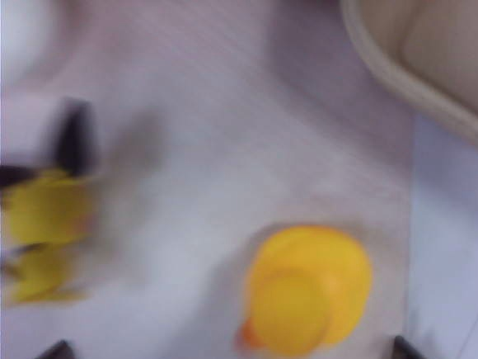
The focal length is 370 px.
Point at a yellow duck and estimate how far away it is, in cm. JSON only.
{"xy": [310, 272], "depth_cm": 13.3}
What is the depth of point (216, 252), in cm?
16.3
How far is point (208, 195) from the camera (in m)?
0.166
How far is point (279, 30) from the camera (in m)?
0.174
